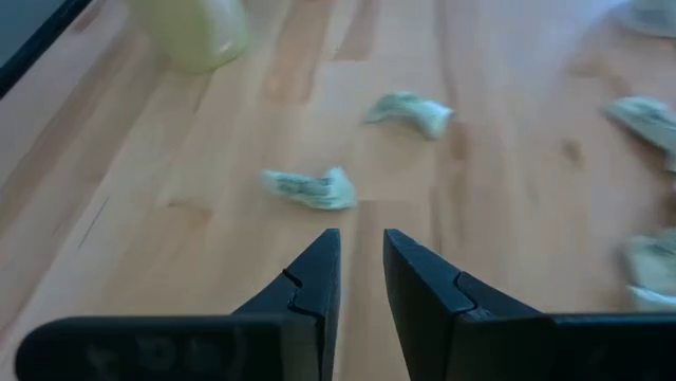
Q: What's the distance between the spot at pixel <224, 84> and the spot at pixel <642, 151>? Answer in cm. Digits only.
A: 28.9
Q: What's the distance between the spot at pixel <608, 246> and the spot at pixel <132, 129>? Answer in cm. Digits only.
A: 31.4
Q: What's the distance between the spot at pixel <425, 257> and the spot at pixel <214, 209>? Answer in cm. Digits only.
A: 16.0
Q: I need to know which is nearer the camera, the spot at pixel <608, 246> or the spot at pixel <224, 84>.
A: spot at pixel <608, 246>
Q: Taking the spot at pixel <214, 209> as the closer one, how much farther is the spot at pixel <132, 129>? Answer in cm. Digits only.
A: 4.6
